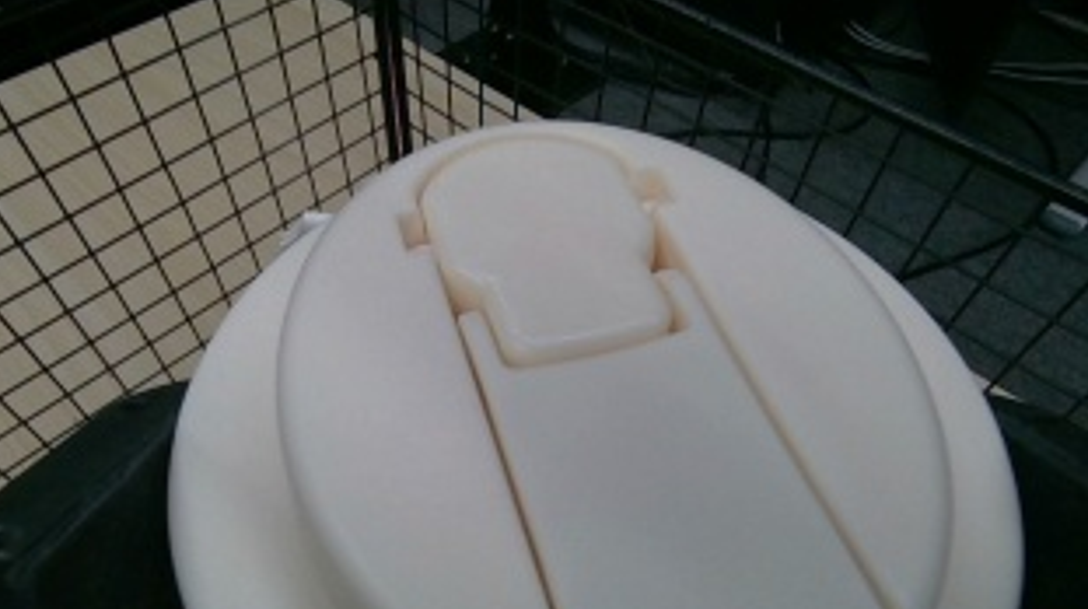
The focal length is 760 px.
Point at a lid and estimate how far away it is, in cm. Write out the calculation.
Pixel: (624, 481)
Endpoints: (281, 442), (952, 451)
Apparent size = √((952 - 281)² + (451 - 442)²) = 671 px
True size ≈ 5.8 cm
Depth = focal length × true size / apparent size = 760 × 5.8 / 671 = 6.6 cm
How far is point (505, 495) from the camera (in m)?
0.06
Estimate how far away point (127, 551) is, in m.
0.07
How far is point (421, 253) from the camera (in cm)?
7.6
